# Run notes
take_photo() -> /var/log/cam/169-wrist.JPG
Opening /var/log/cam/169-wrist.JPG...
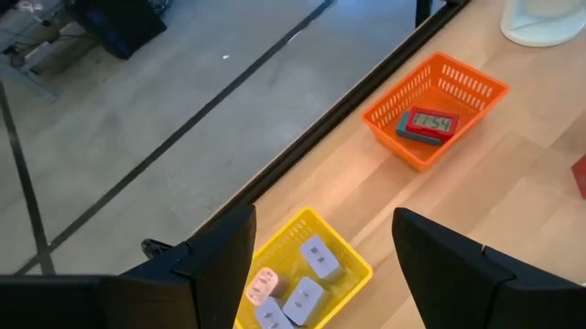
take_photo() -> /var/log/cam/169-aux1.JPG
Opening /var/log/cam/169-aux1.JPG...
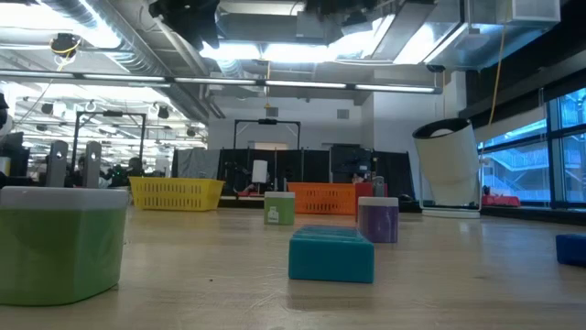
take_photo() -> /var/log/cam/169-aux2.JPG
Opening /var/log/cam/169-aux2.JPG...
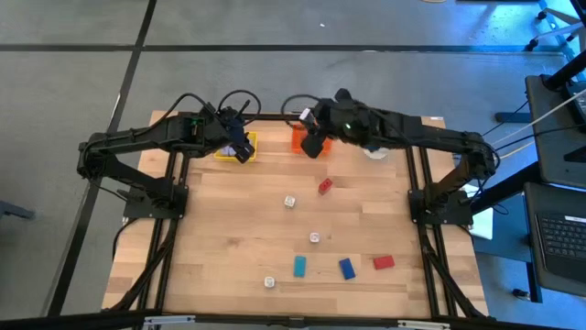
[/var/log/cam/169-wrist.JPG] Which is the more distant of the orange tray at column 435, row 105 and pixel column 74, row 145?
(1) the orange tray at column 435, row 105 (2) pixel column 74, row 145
(2) pixel column 74, row 145
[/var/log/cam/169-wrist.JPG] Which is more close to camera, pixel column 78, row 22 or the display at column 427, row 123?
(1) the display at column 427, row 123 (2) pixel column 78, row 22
(1) the display at column 427, row 123
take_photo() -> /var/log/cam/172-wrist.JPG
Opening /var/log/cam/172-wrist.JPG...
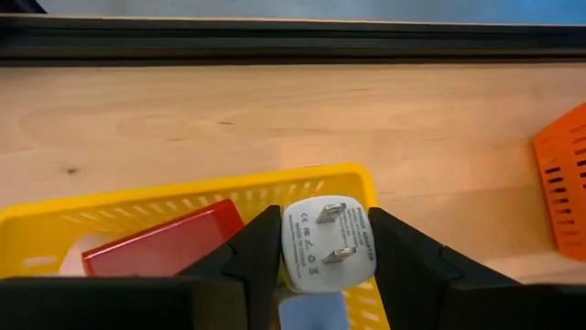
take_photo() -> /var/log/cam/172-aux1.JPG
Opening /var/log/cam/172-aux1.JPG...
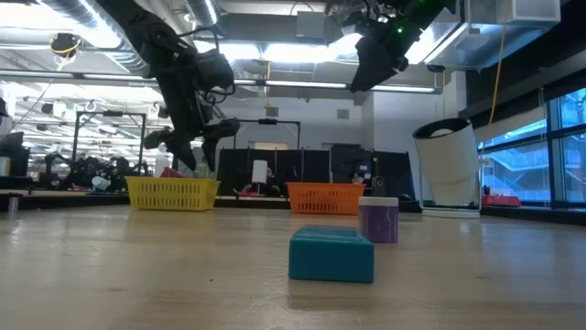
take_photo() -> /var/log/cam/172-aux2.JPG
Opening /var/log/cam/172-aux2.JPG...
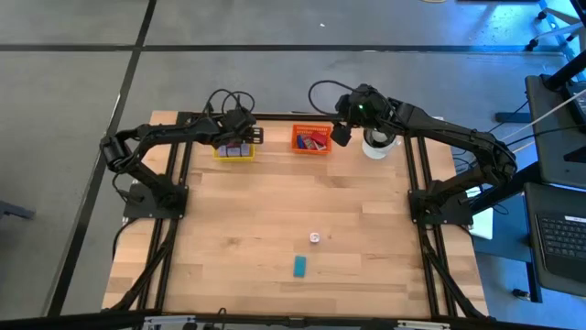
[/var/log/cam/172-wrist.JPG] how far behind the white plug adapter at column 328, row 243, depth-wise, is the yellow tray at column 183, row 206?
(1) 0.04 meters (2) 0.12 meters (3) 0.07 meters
(1) 0.04 meters
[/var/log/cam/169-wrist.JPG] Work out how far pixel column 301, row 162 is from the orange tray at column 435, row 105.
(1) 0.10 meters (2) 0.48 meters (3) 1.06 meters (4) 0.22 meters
(4) 0.22 meters
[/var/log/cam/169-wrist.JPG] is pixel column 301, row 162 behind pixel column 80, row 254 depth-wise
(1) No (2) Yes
(1) No
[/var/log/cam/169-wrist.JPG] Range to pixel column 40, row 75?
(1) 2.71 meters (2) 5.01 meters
(1) 2.71 meters
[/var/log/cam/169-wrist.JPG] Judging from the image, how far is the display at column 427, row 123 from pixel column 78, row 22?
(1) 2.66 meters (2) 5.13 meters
(1) 2.66 meters
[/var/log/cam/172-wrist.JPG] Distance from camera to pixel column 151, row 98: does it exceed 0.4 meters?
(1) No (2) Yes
(1) No
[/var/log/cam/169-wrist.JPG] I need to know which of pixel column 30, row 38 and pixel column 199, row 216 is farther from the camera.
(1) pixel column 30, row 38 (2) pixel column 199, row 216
(1) pixel column 30, row 38
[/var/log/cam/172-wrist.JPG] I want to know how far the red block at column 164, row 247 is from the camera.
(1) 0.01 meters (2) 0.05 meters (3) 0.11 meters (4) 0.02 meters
(3) 0.11 meters
